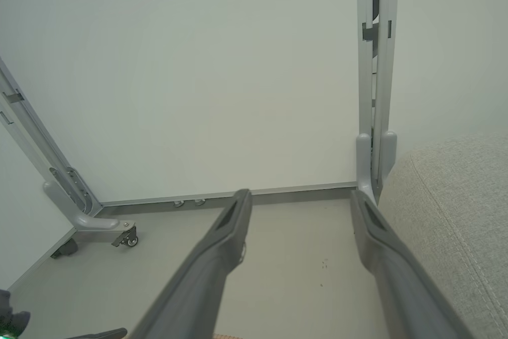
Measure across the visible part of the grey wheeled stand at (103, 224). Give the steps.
Actual size ≈ 28.6 cm
Endpoints: (49, 198), (138, 242)
Apparent size = √((138 − 49)² + (242 − 198)²) = 99 px
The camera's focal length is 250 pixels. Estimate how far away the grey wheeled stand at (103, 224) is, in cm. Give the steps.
Distance = focal length × actual size / apparent size = 250 × 28.6 / 99 = 72.2 cm
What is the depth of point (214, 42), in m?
0.583
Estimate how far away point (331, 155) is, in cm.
72.3
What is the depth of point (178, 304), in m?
0.062
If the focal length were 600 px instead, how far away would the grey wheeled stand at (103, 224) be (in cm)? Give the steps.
Distance = focal length × actual size / apparent size = 600 × 28.6 / 99 = 173.3 cm
